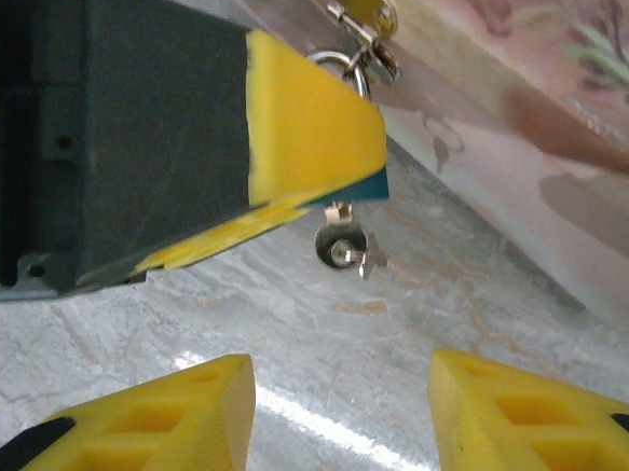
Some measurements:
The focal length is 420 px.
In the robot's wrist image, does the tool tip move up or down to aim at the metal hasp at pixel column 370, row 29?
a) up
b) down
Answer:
a
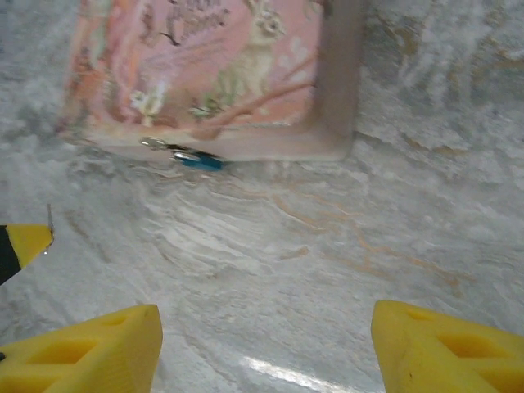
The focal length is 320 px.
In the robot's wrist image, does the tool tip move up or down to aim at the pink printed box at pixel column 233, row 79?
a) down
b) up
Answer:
b
